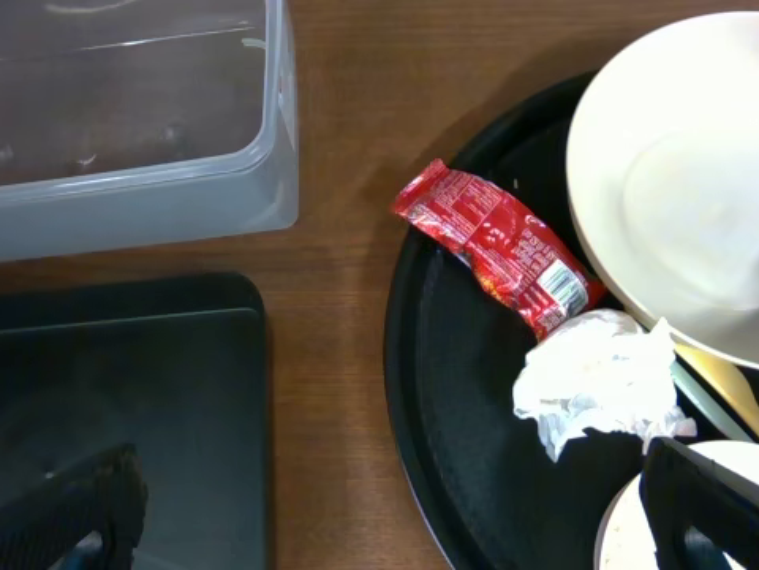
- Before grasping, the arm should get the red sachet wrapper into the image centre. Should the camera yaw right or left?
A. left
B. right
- B. right
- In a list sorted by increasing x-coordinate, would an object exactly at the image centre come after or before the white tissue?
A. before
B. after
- A. before
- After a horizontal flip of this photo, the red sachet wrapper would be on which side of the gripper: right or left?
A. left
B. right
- A. left
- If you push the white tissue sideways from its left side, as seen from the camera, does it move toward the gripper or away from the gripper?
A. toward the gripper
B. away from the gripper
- B. away from the gripper
